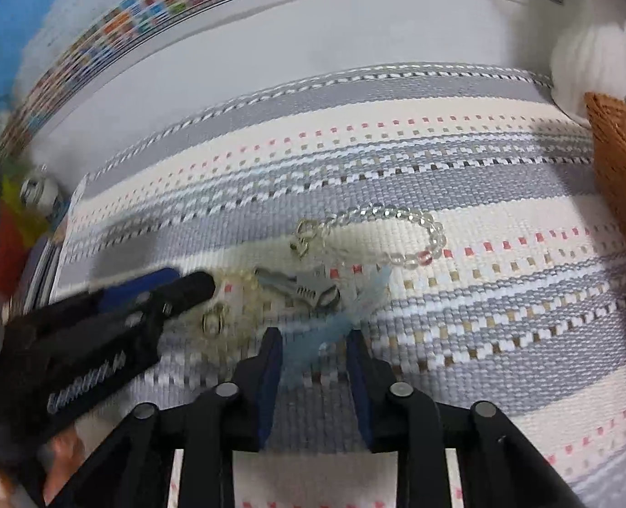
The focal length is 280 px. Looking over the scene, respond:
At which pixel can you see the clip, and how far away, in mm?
(299, 286), 144 mm

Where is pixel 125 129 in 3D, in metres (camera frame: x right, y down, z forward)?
(-0.236, -0.160, 0.270)

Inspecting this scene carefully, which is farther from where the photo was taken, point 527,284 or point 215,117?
point 215,117

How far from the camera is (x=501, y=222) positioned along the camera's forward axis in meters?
0.143

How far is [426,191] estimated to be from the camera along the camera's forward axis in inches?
6.56

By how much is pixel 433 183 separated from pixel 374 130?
0.068 m

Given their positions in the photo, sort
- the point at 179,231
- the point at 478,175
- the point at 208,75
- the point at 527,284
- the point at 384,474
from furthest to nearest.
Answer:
the point at 208,75, the point at 179,231, the point at 478,175, the point at 527,284, the point at 384,474

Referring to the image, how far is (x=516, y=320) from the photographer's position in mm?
113

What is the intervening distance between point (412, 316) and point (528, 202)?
117 millimetres

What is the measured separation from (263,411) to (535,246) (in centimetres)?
16.6

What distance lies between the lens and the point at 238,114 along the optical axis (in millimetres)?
246

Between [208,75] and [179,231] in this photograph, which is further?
[208,75]

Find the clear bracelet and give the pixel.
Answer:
(390, 236)

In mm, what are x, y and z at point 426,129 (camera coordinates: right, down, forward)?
(89, -99, 193)

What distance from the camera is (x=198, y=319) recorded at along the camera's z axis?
157 millimetres

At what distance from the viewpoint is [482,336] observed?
116mm

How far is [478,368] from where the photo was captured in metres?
0.109

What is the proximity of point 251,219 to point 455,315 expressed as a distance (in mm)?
141

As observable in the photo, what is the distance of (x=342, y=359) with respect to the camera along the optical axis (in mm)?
128
